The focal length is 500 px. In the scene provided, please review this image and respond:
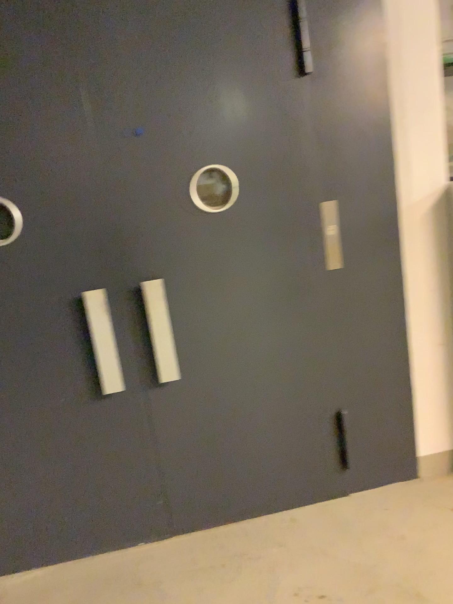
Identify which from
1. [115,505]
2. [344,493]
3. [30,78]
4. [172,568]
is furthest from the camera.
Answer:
[344,493]

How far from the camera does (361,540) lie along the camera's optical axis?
213cm

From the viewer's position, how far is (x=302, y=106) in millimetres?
2074

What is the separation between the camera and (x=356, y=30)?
205cm

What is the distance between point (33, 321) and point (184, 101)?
3.55ft

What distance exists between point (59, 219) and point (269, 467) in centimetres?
146

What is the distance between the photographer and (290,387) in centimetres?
230

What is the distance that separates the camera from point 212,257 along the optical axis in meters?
2.14

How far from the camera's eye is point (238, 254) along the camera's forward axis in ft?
7.06

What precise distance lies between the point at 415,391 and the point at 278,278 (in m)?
0.89

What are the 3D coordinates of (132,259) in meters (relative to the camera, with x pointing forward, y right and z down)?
(2.09, -0.39, -0.15)

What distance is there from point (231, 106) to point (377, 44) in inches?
26.0

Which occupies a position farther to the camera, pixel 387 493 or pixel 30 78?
pixel 387 493

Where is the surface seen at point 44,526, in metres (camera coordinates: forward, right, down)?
(2.25, -0.81, 1.04)

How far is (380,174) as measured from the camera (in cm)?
218

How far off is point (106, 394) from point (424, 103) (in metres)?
1.85

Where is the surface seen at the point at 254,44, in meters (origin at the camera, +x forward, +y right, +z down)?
(2.00, 0.12, -1.00)

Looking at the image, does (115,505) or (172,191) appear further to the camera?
(115,505)

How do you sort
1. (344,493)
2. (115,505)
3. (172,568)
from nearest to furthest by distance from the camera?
(172,568) → (115,505) → (344,493)

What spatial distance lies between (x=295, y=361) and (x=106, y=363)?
0.84m

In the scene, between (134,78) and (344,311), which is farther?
(344,311)

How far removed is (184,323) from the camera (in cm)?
218

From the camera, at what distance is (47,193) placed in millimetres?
1982
